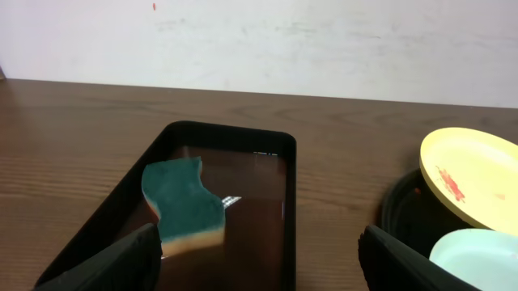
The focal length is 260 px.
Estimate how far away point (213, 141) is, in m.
0.395
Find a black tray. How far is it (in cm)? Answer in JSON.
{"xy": [186, 133], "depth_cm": 39.3}
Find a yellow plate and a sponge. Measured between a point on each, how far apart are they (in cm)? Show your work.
Yellow plate: at (468, 158), depth ≈ 38.2 cm
Sponge: at (188, 208), depth ≈ 26.6 cm
Difference in the image plane ≈ 38.0 cm
Depth difference = 38.2 - 26.6 = 11.6 cm
Distance = √(difference in the image plane² + depth difference²) = √(38.0² + 11.6²) = 39.7 cm
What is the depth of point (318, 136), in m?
0.465
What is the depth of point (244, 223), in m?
0.292
